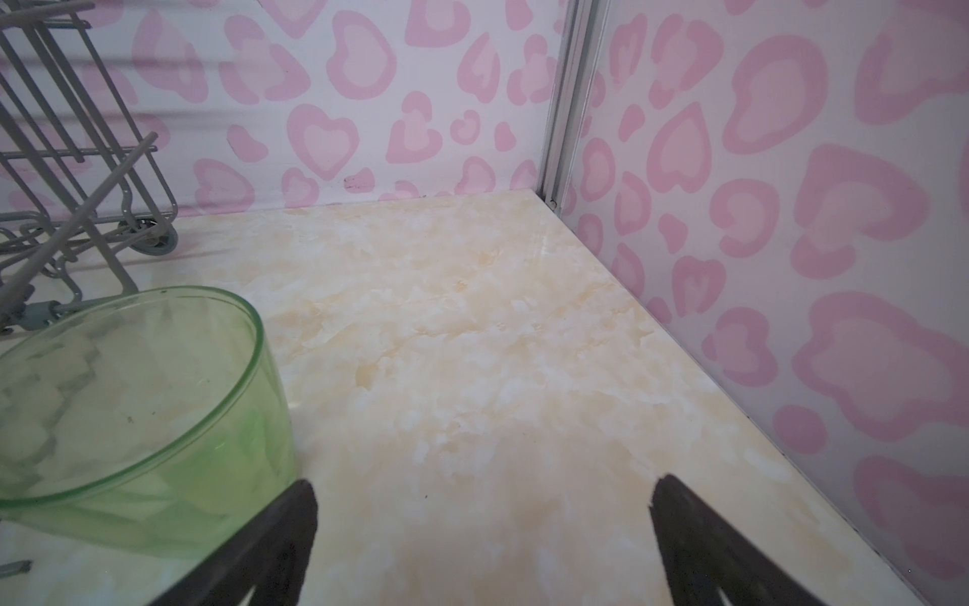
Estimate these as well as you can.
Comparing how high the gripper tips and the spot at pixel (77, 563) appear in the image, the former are higher.
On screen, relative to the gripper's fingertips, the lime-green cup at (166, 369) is higher.
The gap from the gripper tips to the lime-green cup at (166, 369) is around 0.159 m.
